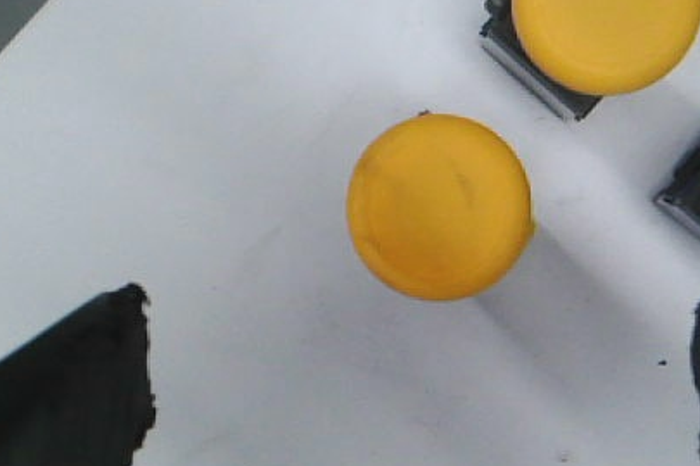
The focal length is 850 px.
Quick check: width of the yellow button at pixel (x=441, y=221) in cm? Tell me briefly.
It measures about 3.8 centimetres.

